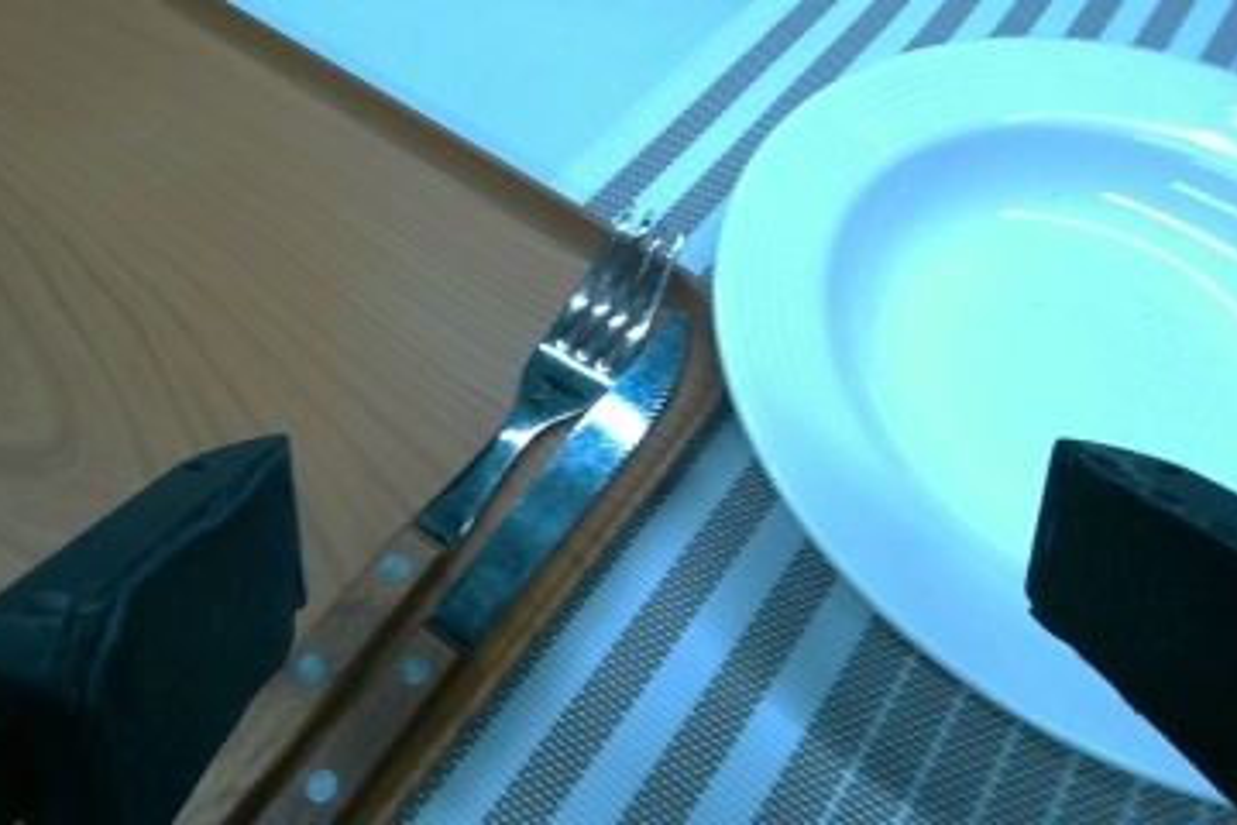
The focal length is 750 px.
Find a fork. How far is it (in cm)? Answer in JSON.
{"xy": [589, 345], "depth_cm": 20.6}
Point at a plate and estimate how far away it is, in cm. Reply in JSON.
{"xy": [1018, 273], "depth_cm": 21.7}
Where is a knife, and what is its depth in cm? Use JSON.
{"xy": [341, 761], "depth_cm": 15.0}
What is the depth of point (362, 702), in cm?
15.5
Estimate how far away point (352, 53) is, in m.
0.28
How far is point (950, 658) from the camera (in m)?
0.14
